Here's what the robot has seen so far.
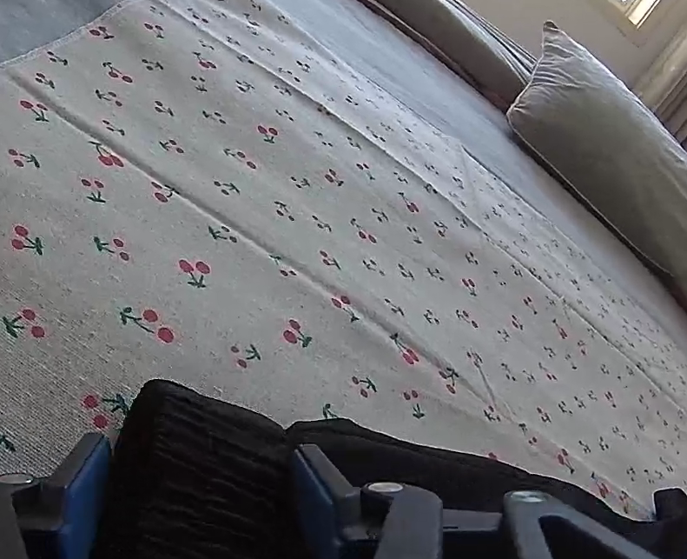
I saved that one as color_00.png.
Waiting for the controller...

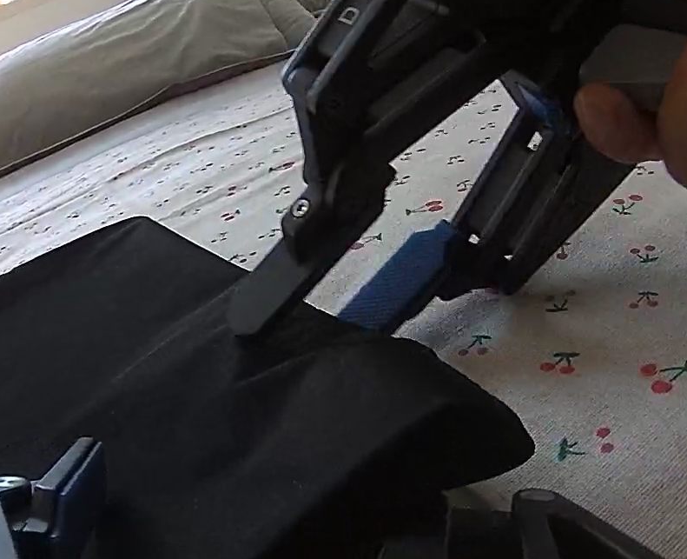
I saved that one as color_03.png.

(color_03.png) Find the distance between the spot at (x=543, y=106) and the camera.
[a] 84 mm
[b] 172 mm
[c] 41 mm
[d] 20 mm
[b]
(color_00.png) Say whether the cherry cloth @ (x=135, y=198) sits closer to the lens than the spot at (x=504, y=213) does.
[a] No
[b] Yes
[b]
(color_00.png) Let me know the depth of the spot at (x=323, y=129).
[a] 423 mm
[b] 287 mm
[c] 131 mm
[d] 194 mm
[a]
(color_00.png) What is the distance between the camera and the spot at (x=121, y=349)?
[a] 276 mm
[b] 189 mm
[b]
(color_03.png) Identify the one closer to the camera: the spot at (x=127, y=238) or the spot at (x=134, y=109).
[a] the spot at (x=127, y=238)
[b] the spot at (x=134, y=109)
[a]
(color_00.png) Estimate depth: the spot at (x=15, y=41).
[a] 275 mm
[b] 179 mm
[a]
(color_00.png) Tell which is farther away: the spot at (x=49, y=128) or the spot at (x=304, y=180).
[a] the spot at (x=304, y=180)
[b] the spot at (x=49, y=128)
[a]
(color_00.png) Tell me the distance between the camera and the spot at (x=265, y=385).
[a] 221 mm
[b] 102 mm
[a]
